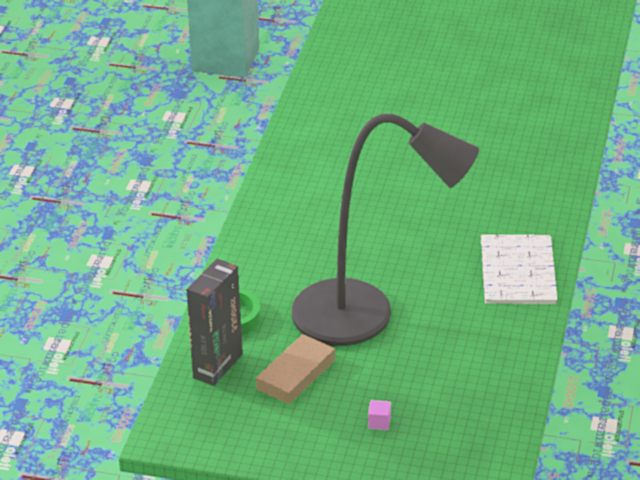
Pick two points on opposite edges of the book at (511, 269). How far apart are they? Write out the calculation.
Actual span ≈ 11.6 cm
Edges: (483, 269), (553, 269)
Apparent span = 553 - 483 = 70 px
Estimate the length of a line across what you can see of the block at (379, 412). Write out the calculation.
Actual span ≈ 4.1 cm
Edges: (378, 428), (380, 401)
Apparent span = √((380 - 378)² + (428 - 401)²) = 27 px
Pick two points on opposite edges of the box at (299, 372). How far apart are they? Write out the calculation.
Actual span ≈ 6.8 cm
Edges: (281, 354), (310, 383)
Apparent span = √((310 - 281)² + (383 - 354)²) = 41 px
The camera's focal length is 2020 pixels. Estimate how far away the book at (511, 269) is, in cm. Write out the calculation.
Depth = focal length × actual span / apparent span = 2020 × 11.6 / 70 = 334.7 cm
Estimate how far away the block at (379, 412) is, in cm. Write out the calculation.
Depth = focal length × actual span / apparent span = 2020 × 4.1 / 27 = 306.7 cm
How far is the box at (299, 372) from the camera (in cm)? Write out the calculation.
Depth = focal length × actual span / apparent span = 2020 × 6.8 / 41 = 335.0 cm
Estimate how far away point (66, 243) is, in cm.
490.3
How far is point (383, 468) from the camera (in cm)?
299.4
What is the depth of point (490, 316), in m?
3.265
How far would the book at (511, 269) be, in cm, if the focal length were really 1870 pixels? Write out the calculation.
Depth = focal length × actual span / apparent span = 1870 × 11.6 / 70 = 309.9 cm
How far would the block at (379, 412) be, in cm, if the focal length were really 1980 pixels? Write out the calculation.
Depth = focal length × actual span / apparent span = 1980 × 4.1 / 27 = 300.7 cm
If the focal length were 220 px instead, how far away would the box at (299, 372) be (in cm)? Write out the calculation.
Depth = focal length × actual span / apparent span = 220 × 6.8 / 41 = 36.5 cm
